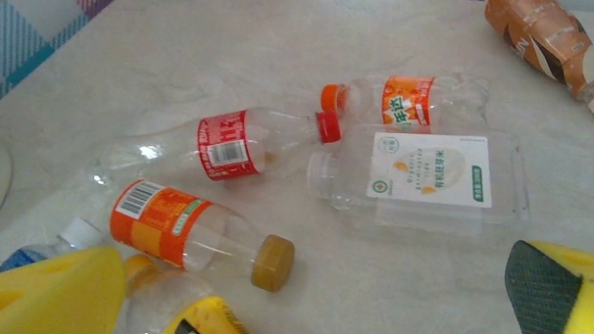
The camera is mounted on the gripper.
To tow the brown bottle @ 545,30 toward the nearer side edge of the picture, do you pull it left? No
Would a coin placed midway between the orange-capped bottle @ 407,99 and the brown bottle @ 545,30 be on the left of the brown bottle @ 545,30 in the photo? Yes
If the orange-capped bottle @ 407,99 is handed over to where the tan cap @ 272,263 sits, which way does it travel in the image, left or right? Left
